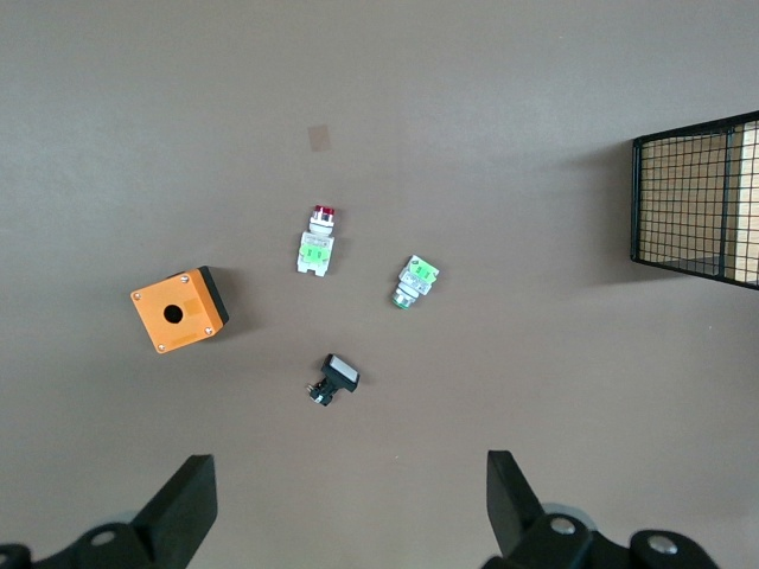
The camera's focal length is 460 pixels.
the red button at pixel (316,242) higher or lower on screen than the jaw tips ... higher
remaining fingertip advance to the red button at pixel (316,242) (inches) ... 15.4
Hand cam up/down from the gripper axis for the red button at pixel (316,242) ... up
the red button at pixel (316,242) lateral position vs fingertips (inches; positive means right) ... -2.8
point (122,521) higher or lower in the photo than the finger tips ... lower
